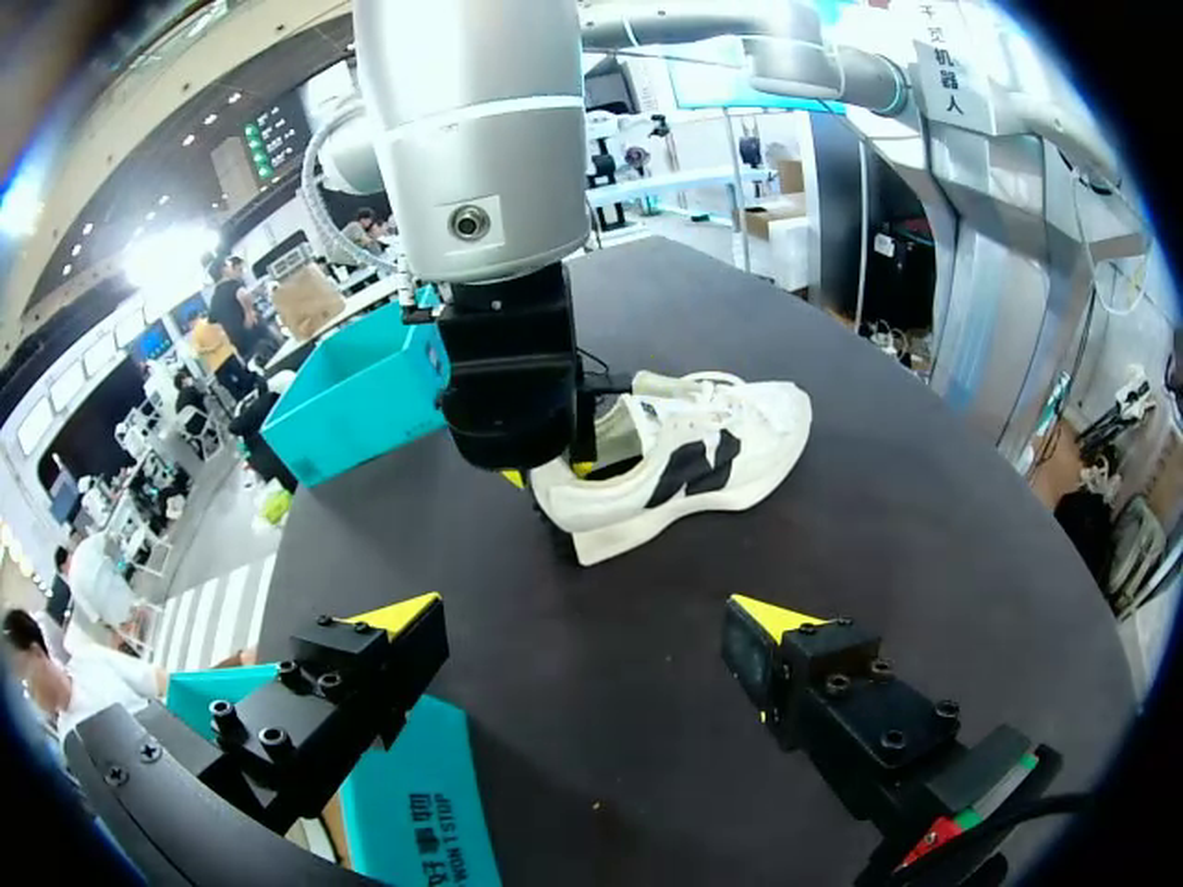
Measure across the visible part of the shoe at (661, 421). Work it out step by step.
Real size ~ 13.2 cm
Edges: (644, 372), (695, 512)
Size in pixels = sqrt((695 - 644)**2 + (512 - 372)**2) = 149 px
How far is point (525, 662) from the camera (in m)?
0.288
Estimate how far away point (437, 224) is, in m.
0.129
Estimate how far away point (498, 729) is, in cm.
24.8
